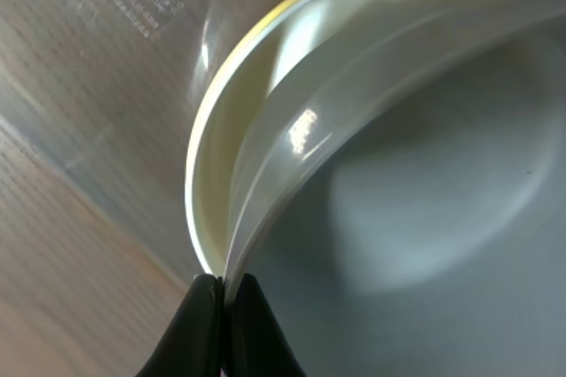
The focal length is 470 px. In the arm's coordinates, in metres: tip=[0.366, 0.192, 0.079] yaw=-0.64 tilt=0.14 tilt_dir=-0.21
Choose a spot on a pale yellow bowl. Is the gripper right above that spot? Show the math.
Pale yellow bowl: at (240, 113)
Where the gripper would land: (192, 154)
Offset right in the image ≈ 0.017 m
Offset up in the image ≈ 0.015 m
Image right, in the arm's axes = (cos(yaw), sin(yaw)) = (cos(-0.64), sin(-0.64)) = (0.802, -0.597)
Image up, in the arm's axes = (-sin(yaw), cos(yaw)) = (0.597, 0.802)
Move = offset right * image right + offset up * image up = 0.017 * (0.802, -0.597) + 0.015 * (0.597, 0.802) = (0.023, 0.002) m
Target = tip + move = (0.366, 0.192) + (0.023, 0.002) = (0.389, 0.194) m
Length of the move = sqrt(0.023^2 + 0.002^2) = 0.023 m
Lined up (within 0.02 m)? 0.023 >= 0.02, so no
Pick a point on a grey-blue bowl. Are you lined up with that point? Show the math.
Grey-blue bowl: at (456, 172)
Where the gripper would land: (192, 154)
Offset right in the image ≈ 0.083 m
Offset up in the image ≈ 0.003 m
Image right, in the arm's axes = (cos(yaw), sin(yaw)) = (cos(-0.64), sin(-0.64)) = (0.802, -0.597)
Image up, in the arm's axes = (-sin(yaw), cos(yaw)) = (0.597, 0.802)
Move = offset right * image right + offset up * image up = 0.083 * (0.802, -0.597) + 0.003 * (0.597, 0.802) = (0.068, -0.047) m
Target = tip + move = (0.366, 0.192) + (0.068, -0.047) = (0.434, 0.145) m
Length of the move = sqrt(0.068^2 + (-0.047)^2) = 0.083 m
Lined up (within 0.02 m)? 0.083 >= 0.02, so no
